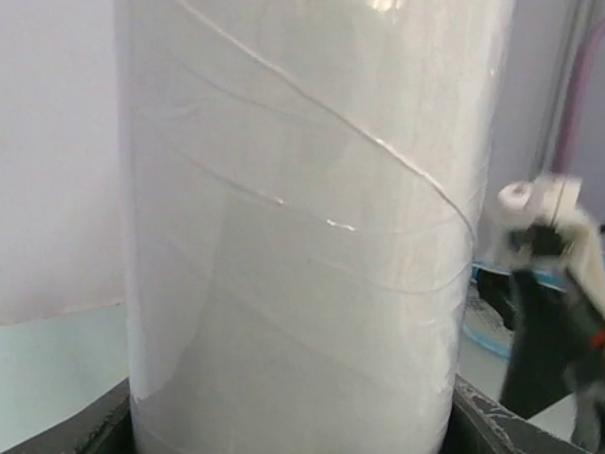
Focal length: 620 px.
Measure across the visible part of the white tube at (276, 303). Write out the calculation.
Physical span ≈ 5.1 cm
Edge pixels: (129, 303), (462, 303)
Span in pixels = 462 - 129 = 333 px
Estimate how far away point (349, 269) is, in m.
0.082
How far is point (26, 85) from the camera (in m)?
0.572
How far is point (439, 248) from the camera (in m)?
0.088
